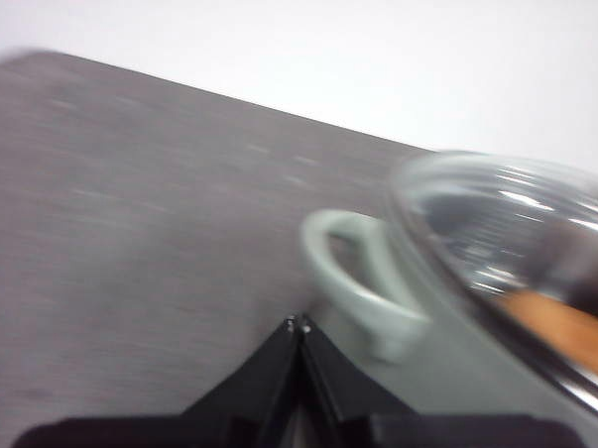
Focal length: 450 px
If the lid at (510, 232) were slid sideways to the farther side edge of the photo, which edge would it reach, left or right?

left

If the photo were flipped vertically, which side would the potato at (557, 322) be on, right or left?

right

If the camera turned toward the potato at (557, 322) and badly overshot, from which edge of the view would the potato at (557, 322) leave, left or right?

left

